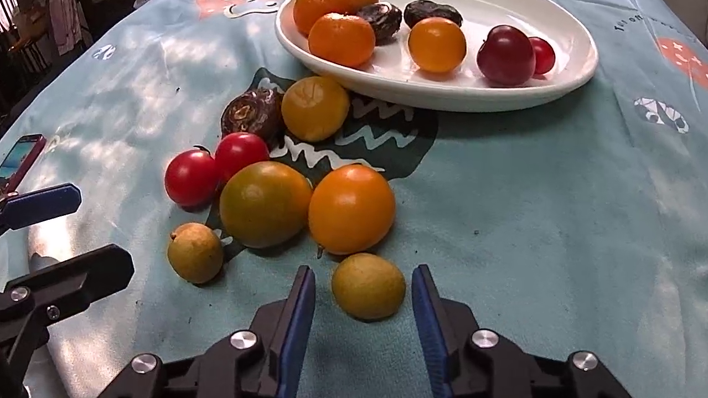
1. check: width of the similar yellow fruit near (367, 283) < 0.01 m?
no
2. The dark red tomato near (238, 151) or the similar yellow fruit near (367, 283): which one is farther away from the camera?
the dark red tomato
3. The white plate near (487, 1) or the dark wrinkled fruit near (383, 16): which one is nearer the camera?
the dark wrinkled fruit
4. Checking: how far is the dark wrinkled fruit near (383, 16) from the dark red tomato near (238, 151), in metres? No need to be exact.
approx. 0.15 m
